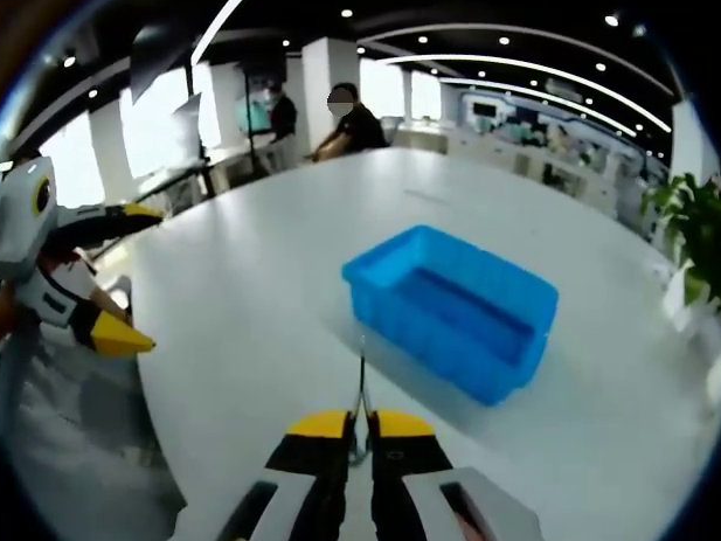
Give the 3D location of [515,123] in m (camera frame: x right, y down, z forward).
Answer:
(2.987, -2.926, 3.486)

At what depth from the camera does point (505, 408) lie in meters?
0.15

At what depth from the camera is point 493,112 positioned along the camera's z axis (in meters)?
3.59

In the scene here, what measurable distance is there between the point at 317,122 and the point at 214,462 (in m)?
4.24

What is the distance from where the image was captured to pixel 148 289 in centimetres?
29.4

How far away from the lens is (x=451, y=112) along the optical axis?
4529 millimetres

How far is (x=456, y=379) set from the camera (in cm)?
16.7

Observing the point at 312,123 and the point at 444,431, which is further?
the point at 312,123

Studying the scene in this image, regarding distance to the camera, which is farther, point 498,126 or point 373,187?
point 498,126

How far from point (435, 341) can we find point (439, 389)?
0.140 feet

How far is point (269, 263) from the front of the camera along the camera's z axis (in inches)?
12.77

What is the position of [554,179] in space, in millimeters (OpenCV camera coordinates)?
(3353, -1662, 3124)

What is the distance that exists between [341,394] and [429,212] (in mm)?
367

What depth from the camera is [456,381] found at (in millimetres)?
168

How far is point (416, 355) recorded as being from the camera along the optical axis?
0.631ft

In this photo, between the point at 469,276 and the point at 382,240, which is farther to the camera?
the point at 382,240

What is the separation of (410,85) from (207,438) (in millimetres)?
6007
